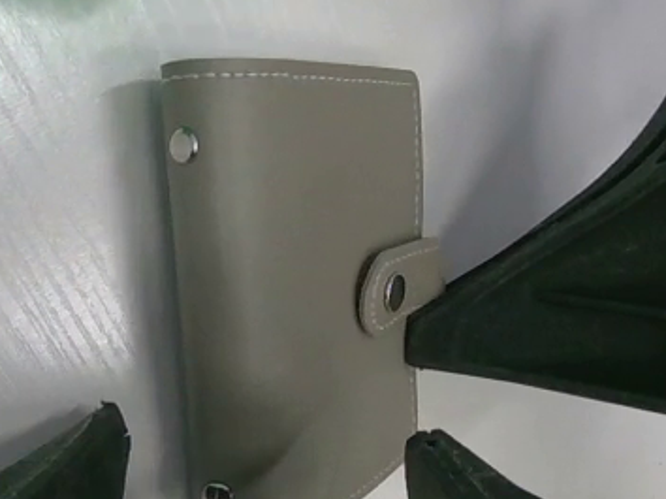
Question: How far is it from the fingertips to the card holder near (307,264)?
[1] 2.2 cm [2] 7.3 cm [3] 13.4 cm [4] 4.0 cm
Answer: [4] 4.0 cm

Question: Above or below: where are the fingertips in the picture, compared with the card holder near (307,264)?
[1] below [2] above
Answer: [1] below

